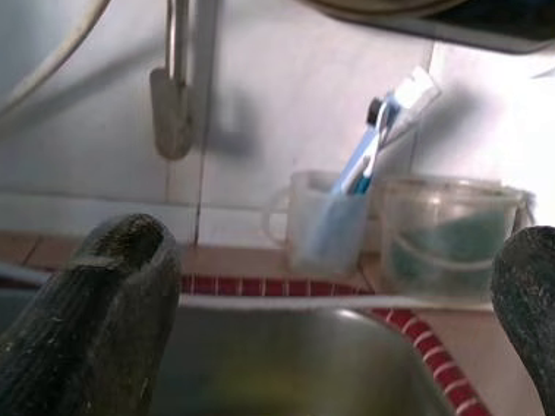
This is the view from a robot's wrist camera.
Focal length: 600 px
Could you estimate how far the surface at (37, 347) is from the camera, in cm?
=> I'd say 6.5 centimetres.
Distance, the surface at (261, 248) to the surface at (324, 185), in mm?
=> Close to 86 millimetres.
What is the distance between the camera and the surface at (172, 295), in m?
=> Close to 0.101 metres.
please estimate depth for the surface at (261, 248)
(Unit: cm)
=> Depth: 54.6 centimetres.
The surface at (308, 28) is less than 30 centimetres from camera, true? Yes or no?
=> No.
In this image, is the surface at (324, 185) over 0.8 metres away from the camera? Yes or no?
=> No.
